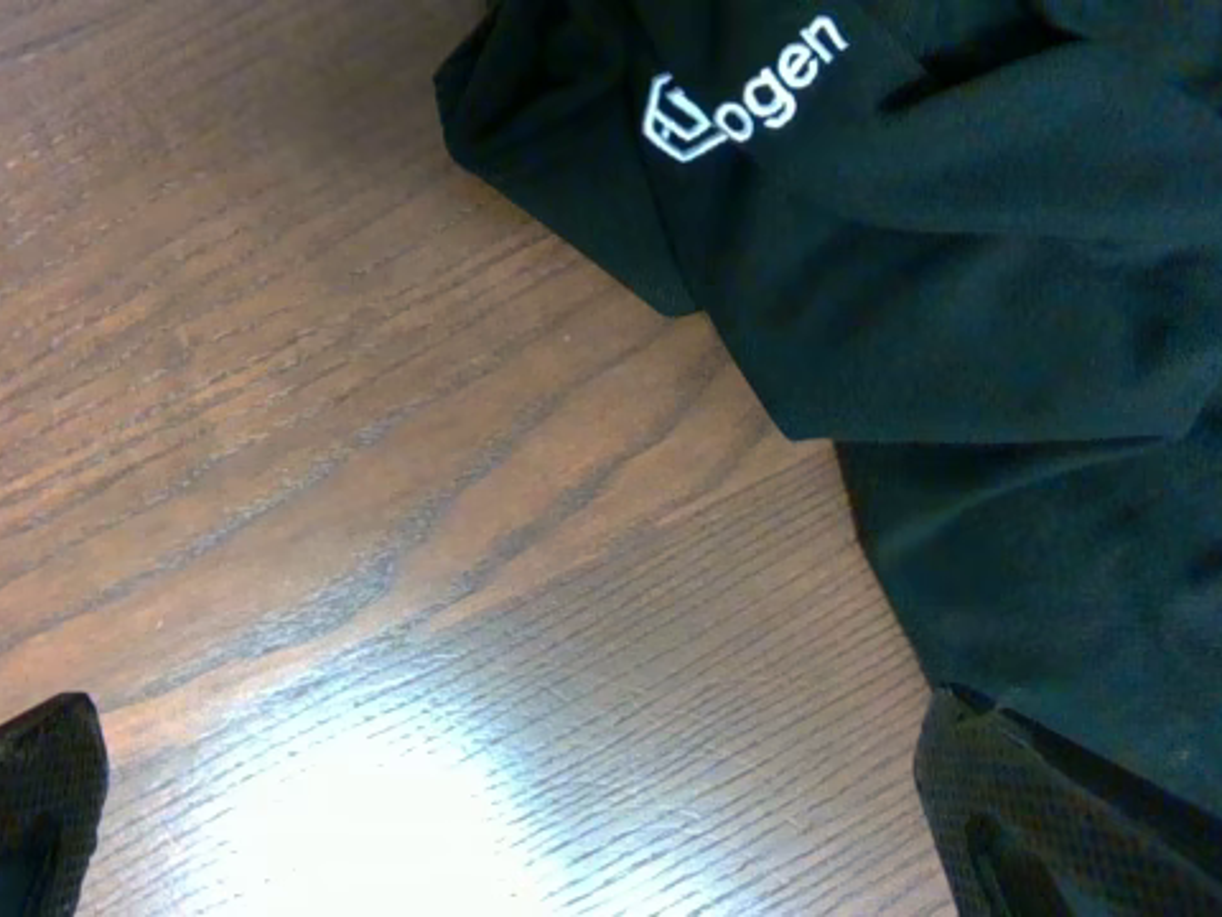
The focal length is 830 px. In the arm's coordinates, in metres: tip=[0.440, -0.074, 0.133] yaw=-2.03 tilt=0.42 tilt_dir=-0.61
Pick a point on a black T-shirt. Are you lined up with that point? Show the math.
Black T-shirt: at (1045, 332)
Where the gripper would land: (470, 571)
Offset right in the picture ≈ 0.143 m
Offset up in the picture ≈ 0.066 m
Picture right, in the arm's axes = (cos(yaw), sin(yaw)) = (cos(-2.03), sin(-2.03)) = (-0.443, -0.896)
Picture up, in the arm's axes = (-sin(yaw), cos(yaw)) = (0.896, -0.443)
Move = offset right × picture right + offset up × picture up = 0.143 × (-0.443, -0.896) + 0.066 × (0.896, -0.443) = (-0.004, -0.157) m
Target = tip + move = (0.440, -0.074) + (-0.004, -0.157) = (0.436, -0.231) m
Length of the move = √((-0.004)² + (-0.157)²) = 0.157 m
Lined up (within 0.02 m)? 0.157 ≥ 0.02, so no
